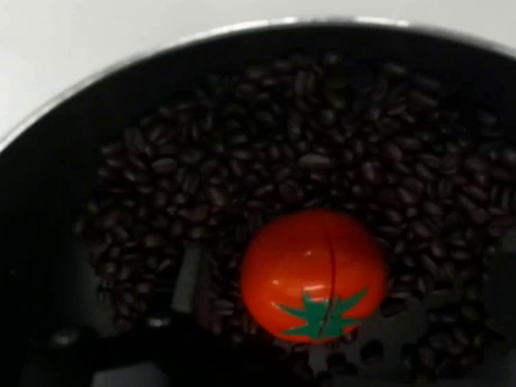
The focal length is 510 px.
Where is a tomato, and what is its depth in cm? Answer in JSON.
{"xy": [313, 267], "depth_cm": 20.0}
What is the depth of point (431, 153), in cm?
20.2
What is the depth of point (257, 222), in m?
0.225
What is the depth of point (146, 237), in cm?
23.5
